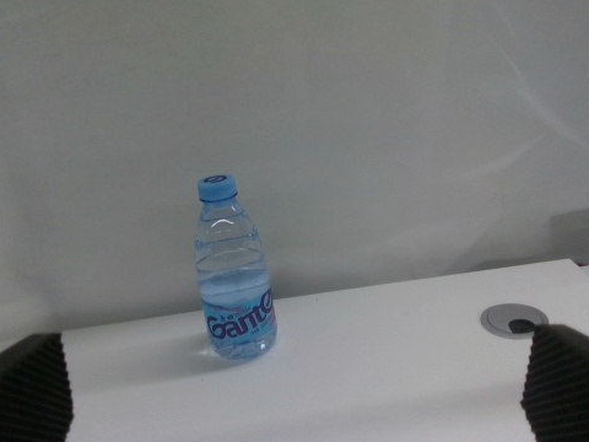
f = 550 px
Prompt: Would you say the spot at pixel column 129, row 356 is behind the spot at pixel column 568, row 246, depth-wise, from the camera's view? Reply YES or NO.
Response: NO

Prompt: Tell me the distance between the camera and the spot at pixel column 44, row 28.
Response: 516 mm

Prompt: Tell me if the spot at pixel column 347, row 54 is farther away than the spot at pixel column 335, row 286. Reply YES or NO.
Response: NO

Prompt: What's the distance from my viewpoint to the spot at pixel column 430, row 204?
Response: 625 mm

